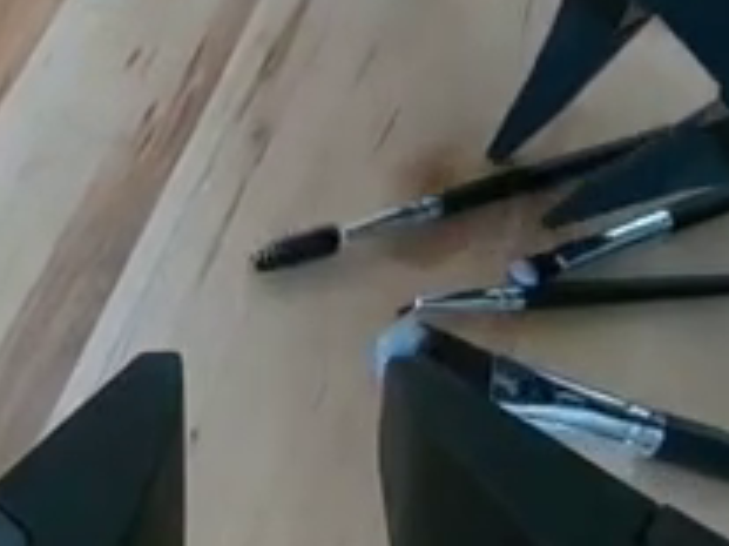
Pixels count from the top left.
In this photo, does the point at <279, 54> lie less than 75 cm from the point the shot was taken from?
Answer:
yes
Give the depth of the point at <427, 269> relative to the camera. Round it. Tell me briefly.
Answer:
I'd estimate 29 cm.
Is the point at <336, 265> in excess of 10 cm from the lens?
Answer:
yes
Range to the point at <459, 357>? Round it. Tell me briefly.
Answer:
About 28 cm from the camera.
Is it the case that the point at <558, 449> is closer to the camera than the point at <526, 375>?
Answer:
yes
